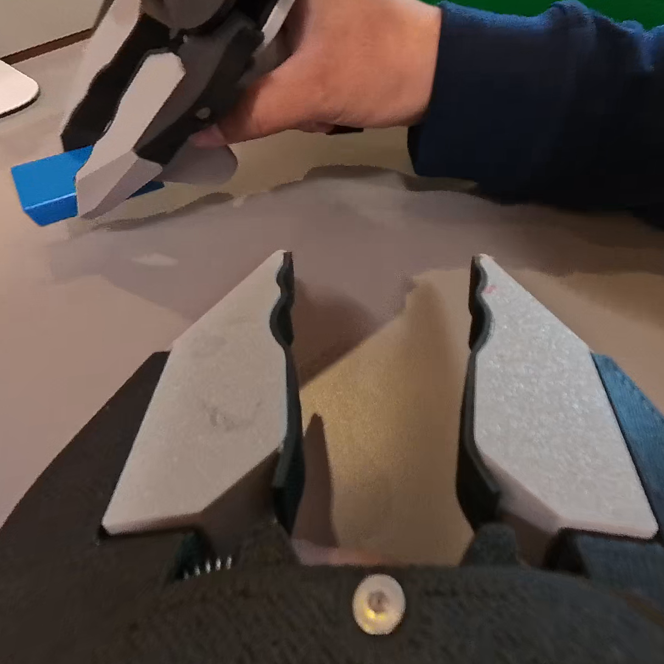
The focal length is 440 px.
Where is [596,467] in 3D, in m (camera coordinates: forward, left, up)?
(0.067, -0.042, -0.021)

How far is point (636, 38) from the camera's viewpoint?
0.177 meters

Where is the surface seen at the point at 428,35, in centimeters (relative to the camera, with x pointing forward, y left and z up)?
(17.9, -4.4, 13.2)

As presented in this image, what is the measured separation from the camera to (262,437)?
7.7 centimetres

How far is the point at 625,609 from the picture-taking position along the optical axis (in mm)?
49

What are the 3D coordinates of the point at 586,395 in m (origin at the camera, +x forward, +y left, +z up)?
(0.078, -0.048, -0.011)

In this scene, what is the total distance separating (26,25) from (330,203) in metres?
0.392

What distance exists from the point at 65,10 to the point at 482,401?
580 mm

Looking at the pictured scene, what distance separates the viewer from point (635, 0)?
9.97 inches

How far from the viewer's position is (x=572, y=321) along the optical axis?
20.6cm

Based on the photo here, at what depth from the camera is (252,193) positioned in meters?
0.274

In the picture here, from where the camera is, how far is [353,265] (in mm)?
236

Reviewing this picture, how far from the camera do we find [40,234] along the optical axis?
26.4 cm

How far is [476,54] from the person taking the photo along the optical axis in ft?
0.591
